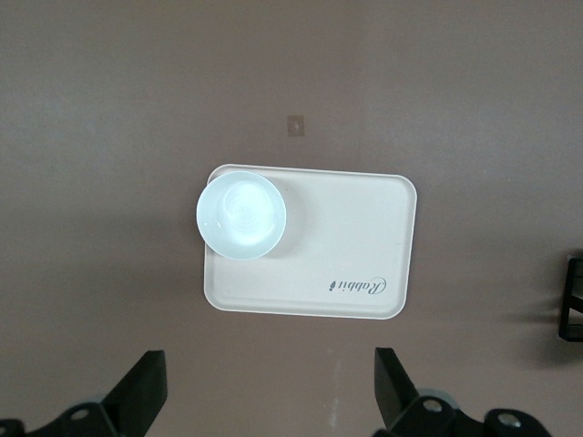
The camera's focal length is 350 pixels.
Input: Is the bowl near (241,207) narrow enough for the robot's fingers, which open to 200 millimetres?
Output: yes
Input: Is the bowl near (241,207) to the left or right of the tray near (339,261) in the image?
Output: left
